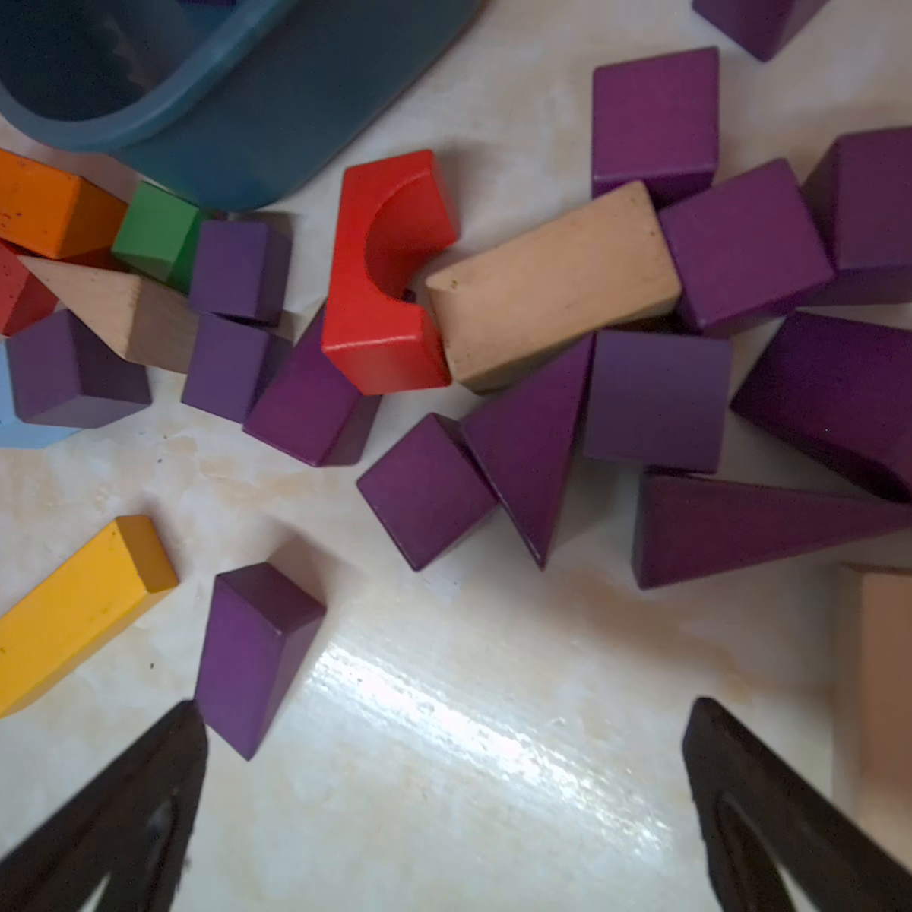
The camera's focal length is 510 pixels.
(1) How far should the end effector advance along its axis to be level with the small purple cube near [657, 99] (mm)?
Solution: 85 mm.
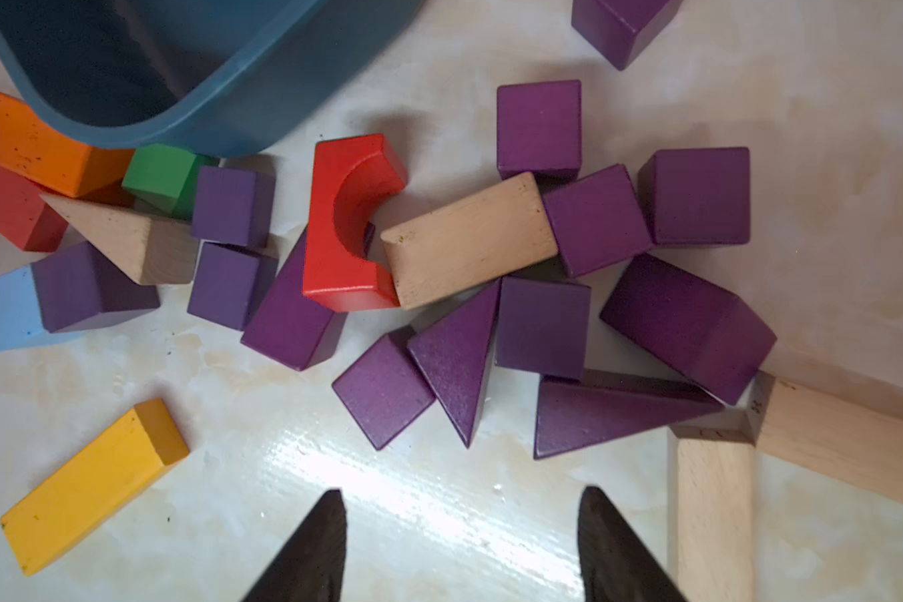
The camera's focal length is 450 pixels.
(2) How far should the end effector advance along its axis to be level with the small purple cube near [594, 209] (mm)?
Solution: 82 mm.
